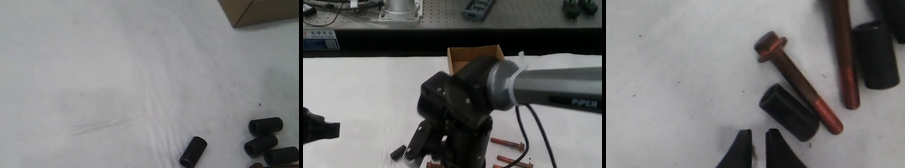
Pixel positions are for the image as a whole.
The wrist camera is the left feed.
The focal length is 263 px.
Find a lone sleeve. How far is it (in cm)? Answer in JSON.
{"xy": [193, 153], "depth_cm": 28.5}
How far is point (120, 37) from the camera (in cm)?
35.4
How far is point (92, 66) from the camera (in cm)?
33.0
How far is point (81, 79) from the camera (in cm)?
32.0
